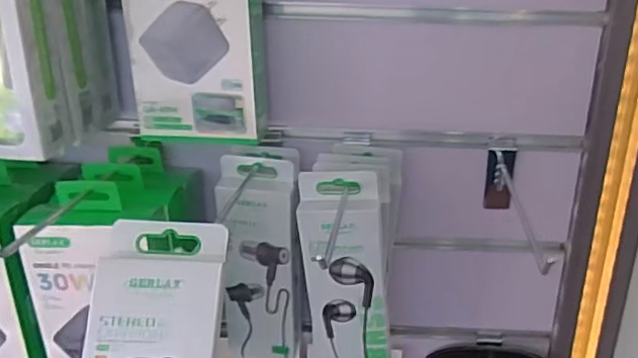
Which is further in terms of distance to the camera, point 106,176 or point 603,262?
point 603,262

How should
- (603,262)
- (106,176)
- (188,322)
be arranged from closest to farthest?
(188,322) → (106,176) → (603,262)

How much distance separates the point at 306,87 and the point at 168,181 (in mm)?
150

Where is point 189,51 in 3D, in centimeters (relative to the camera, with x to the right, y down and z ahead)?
(-9.1, -9.2, 43.7)

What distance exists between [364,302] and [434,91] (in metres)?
0.202

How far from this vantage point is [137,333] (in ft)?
0.987

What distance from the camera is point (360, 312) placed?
1.541 ft

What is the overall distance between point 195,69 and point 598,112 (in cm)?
31.2

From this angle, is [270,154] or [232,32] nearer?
[232,32]

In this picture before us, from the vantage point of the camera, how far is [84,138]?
46.6 cm

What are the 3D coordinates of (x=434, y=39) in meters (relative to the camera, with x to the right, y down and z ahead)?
(0.102, -0.122, 0.503)

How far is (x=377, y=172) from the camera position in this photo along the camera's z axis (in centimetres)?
43.5

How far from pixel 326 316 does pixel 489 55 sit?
0.259 m

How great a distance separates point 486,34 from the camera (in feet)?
1.578

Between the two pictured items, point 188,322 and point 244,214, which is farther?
point 244,214

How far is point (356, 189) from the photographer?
43.8 cm

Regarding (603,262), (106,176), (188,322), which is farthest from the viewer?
(603,262)

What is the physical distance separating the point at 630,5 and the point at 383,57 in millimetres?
212

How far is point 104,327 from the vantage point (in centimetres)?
30.1

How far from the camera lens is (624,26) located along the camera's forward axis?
40.8 centimetres

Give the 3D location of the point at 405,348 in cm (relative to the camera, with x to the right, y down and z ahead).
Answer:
(8.8, 17.0, 58.5)

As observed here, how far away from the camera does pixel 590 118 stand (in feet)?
1.478

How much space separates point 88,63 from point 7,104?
69mm
